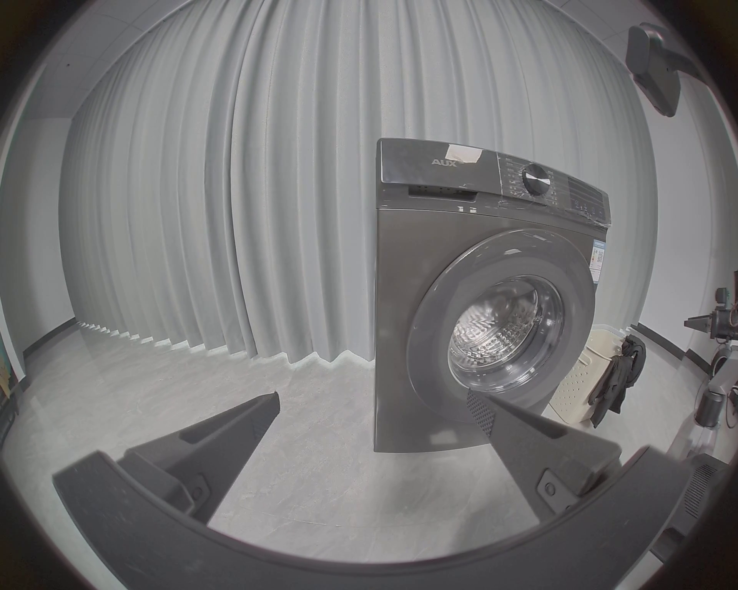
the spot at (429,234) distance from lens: 32.3 cm
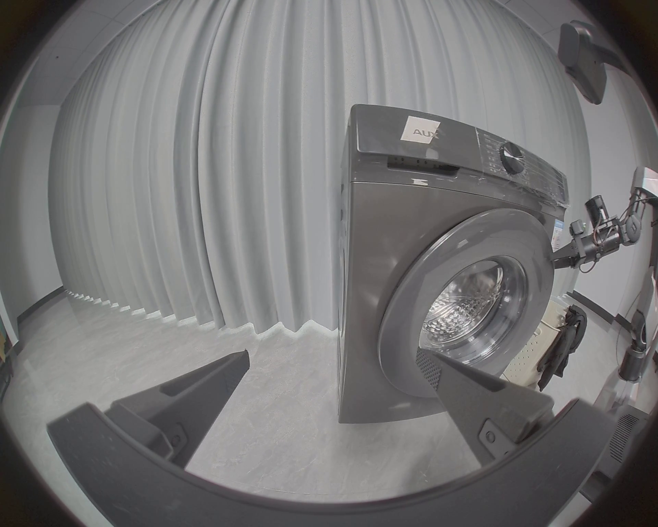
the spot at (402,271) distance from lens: 28.6 cm
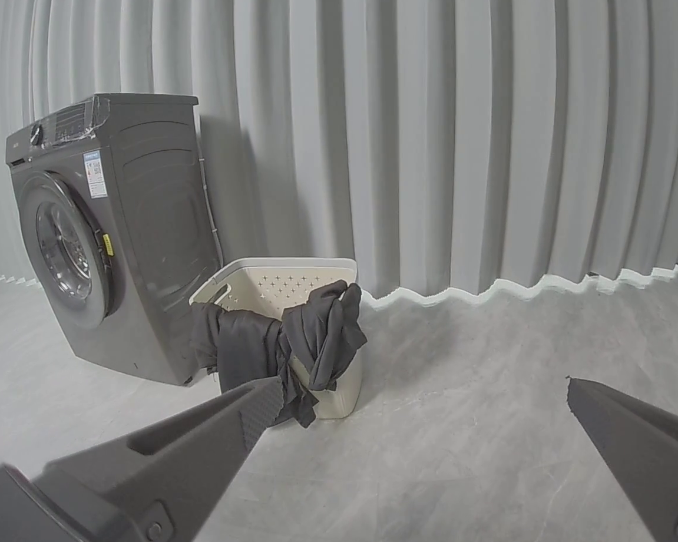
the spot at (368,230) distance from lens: 112.2 cm
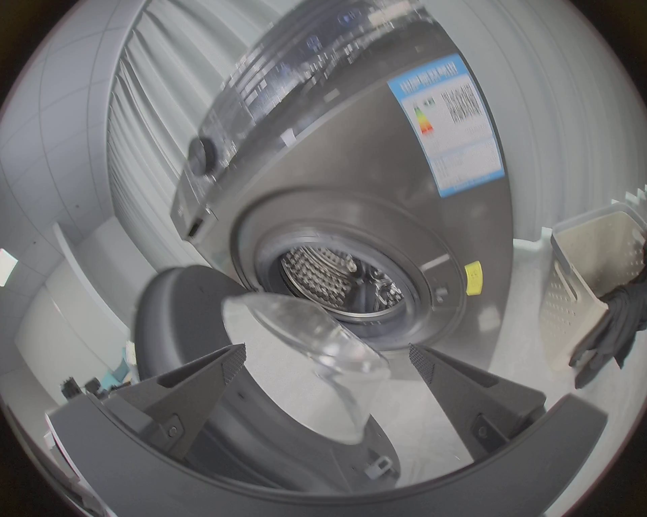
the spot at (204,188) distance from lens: 22.9 cm
